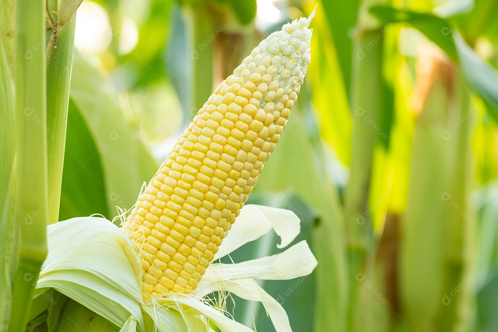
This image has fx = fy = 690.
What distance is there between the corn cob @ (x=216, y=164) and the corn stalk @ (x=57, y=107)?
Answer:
about 8 cm
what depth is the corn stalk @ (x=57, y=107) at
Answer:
about 34 cm
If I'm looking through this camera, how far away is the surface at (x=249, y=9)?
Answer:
about 62 cm
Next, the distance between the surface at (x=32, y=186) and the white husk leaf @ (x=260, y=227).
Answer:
about 16 cm
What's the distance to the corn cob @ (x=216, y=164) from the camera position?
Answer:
about 36 cm
